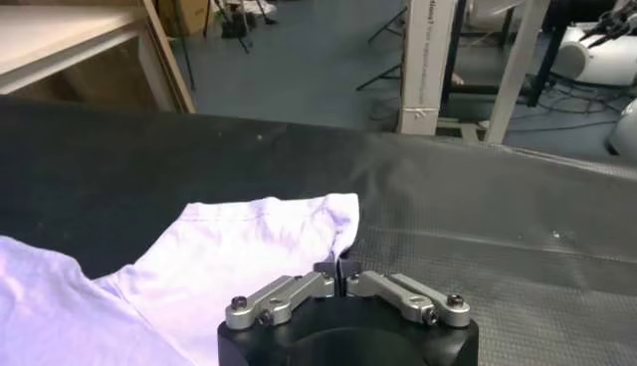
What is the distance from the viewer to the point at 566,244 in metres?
0.235

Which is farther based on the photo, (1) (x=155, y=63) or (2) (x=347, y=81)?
(2) (x=347, y=81)

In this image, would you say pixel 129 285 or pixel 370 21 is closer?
pixel 129 285

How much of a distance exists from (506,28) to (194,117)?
3.026 m

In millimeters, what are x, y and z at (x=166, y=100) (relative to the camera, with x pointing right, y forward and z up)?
(-533, 1133, 305)

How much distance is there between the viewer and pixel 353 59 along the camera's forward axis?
2699 mm

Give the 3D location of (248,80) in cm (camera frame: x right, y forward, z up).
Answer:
(-55.7, 254.2, 84.6)

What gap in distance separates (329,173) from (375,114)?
5.862ft

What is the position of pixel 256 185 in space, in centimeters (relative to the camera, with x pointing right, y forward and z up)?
(-6.0, 30.7, 0.3)

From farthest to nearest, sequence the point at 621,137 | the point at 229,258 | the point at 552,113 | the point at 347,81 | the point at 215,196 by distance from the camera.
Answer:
the point at 347,81 > the point at 552,113 > the point at 621,137 > the point at 215,196 > the point at 229,258

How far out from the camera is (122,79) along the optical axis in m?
1.124

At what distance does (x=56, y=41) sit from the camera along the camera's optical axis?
2.541 feet

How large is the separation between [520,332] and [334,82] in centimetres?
237.1

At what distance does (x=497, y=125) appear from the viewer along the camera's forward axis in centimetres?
121.0

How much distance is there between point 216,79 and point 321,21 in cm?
160.8

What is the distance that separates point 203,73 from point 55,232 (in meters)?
2.715

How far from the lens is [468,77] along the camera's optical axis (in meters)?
2.286

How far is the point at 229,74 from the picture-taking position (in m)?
2.648

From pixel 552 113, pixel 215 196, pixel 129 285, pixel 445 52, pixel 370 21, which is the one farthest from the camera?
pixel 370 21

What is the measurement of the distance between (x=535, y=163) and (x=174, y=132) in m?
0.385

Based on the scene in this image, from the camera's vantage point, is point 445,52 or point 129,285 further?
point 445,52

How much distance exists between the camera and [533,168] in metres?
0.296

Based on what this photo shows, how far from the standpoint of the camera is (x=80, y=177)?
33.6cm
